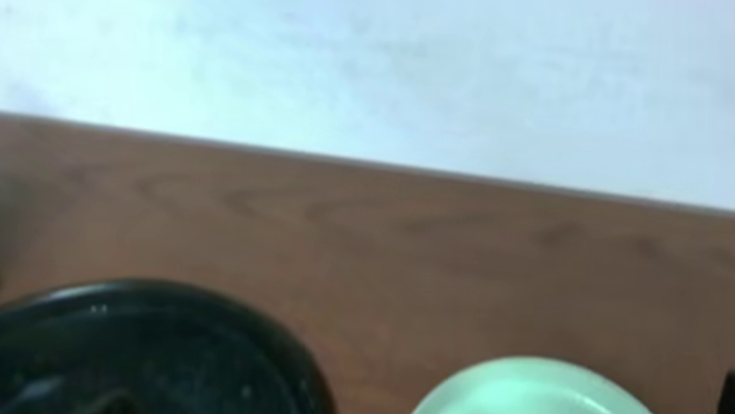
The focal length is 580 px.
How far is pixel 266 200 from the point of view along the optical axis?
63.1 centimetres

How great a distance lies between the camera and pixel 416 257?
0.549 metres

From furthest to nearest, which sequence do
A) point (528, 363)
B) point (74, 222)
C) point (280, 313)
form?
point (74, 222), point (280, 313), point (528, 363)

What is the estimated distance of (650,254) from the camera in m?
0.540

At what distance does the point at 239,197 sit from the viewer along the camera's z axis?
63.8cm

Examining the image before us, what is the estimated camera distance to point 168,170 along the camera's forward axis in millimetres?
686

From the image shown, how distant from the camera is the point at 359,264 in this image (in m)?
0.543

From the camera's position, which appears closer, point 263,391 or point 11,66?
point 263,391

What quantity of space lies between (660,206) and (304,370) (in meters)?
0.419

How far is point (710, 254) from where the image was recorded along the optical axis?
21.11 inches

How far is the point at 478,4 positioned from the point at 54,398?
0.484m

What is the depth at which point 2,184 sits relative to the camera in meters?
0.673

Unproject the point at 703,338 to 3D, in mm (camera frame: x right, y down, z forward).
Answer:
(279, 109, 455)

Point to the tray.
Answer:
[116,380]

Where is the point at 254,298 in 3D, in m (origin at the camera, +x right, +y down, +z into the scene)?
(-0.098, 0.081, 0.515)

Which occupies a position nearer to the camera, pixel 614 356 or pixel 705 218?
pixel 614 356

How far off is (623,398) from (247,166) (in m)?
0.476

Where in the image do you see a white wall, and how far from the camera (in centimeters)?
(420, 22), 57.0 centimeters

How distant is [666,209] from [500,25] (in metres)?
0.263
